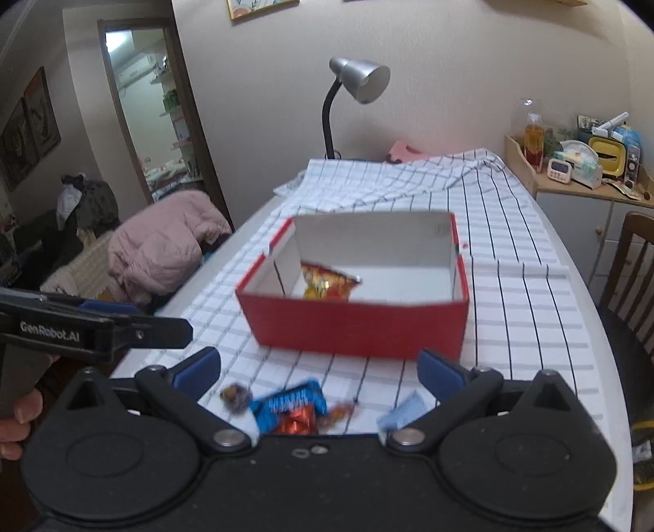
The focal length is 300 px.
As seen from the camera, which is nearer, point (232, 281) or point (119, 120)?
point (232, 281)

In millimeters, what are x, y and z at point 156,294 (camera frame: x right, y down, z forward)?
(-634, 61, 1048)

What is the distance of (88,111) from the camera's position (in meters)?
1.352

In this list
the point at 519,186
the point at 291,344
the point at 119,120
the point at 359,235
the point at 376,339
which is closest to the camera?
the point at 376,339

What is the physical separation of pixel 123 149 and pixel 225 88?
4.088 ft

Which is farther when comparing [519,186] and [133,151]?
[133,151]

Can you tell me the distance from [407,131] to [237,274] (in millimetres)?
808

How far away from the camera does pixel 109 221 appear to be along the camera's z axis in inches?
65.75

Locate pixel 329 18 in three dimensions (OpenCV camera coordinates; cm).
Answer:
(2.9, -92.5, 78.8)

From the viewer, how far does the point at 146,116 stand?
3099 mm

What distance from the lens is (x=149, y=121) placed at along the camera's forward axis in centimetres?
313.0

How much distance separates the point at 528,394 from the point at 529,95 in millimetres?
1155

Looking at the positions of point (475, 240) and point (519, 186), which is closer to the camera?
point (475, 240)

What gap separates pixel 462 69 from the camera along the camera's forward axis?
0.775 metres

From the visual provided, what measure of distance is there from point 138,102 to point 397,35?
3783 millimetres

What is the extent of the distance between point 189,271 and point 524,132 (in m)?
1.277

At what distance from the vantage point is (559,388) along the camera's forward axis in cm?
6.6

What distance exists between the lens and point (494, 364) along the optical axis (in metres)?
0.331

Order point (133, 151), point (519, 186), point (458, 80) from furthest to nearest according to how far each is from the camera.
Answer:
point (133, 151) > point (458, 80) > point (519, 186)

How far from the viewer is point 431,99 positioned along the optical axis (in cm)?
88.2

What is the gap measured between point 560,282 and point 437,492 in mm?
534

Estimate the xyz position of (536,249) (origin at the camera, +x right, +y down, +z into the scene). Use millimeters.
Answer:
(421, -56, 488)

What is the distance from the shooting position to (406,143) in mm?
1017
